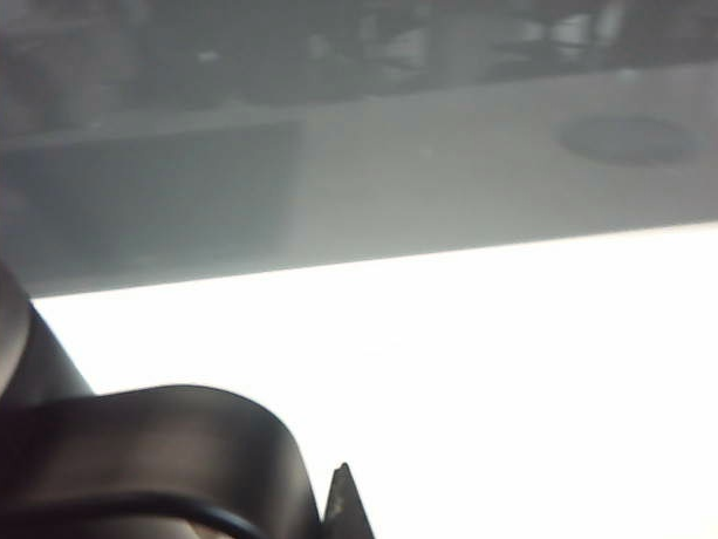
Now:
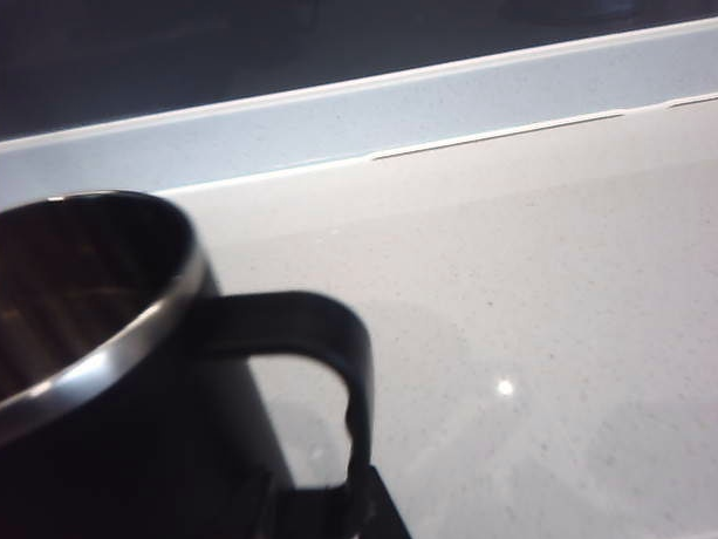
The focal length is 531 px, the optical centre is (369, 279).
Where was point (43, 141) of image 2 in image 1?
[128, 303]
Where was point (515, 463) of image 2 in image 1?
out of view
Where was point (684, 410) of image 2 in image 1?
out of view
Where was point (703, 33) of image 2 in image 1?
out of view
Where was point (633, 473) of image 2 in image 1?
out of view
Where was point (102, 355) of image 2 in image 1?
out of view
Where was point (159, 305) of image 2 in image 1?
moved
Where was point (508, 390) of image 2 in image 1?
out of view
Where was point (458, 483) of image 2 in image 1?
out of view
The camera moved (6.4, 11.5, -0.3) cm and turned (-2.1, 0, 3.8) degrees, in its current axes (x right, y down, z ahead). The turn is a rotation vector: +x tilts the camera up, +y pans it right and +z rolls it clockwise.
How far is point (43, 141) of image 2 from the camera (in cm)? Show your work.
Same point in image 1: (128, 303)
Lens distortion: small
Corrected for the turn = (128, 303) rotated by (2.1, 0, -3.8) degrees = (130, 299)
Disparity in y = 299 - 141 = 158 px
Pixels from centre = 299 - 279 = 20 px
Depth = (focal length × move down - pixels from centre × move ahead) / disparity = (531 × 11.5 - 20 × (-0.3)) / 158 = (6106.5 - (-6)) / 158 = 6112.5 / 158 = 38.7 cm
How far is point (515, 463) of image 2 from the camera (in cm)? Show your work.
Same point in image 1: out of view, so can't triangulate
Estimated depth ≈ 18.6 cm
